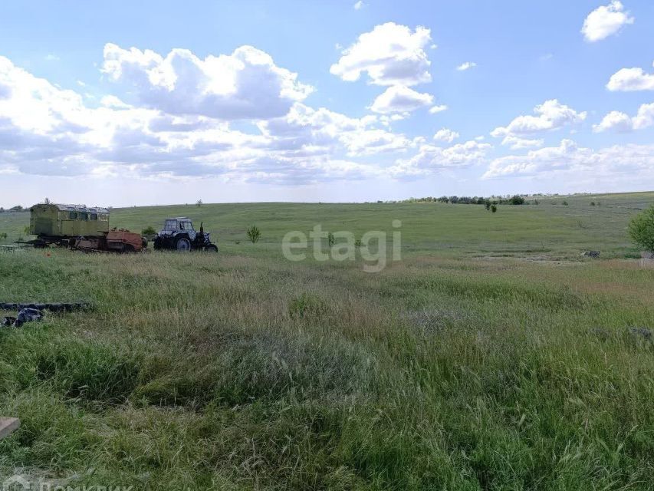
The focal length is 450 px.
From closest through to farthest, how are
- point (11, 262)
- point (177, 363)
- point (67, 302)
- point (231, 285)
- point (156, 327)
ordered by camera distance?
point (177, 363), point (156, 327), point (67, 302), point (231, 285), point (11, 262)

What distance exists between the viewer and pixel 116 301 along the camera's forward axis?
30.2ft

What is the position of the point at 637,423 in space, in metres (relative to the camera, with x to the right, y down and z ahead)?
(2.82, 1.62, 4.01)

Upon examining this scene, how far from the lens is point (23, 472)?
10.8ft

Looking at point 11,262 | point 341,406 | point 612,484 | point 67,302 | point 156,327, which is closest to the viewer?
point 612,484

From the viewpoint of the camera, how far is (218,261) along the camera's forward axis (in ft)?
63.2

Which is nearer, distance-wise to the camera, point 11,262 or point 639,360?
point 639,360

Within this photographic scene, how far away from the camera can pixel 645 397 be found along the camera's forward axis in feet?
14.5

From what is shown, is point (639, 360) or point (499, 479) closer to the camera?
point (499, 479)

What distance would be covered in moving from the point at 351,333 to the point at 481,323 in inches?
94.4

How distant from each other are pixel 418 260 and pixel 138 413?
2077 cm

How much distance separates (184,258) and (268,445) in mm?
17221

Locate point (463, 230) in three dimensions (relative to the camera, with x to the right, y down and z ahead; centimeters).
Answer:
(1586, -172, 5210)

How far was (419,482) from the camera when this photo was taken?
11.3ft

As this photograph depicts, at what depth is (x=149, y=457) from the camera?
361cm

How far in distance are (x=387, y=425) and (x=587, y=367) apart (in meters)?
2.58

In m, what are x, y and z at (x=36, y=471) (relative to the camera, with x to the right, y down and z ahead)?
(-2.08, 1.62, 3.32)

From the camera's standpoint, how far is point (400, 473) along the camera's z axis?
3584 millimetres

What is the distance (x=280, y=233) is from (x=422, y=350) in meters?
46.5

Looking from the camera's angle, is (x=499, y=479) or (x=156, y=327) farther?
(x=156, y=327)

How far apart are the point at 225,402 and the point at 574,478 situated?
323 centimetres

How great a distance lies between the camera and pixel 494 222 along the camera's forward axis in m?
59.0

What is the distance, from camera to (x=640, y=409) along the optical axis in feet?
13.9
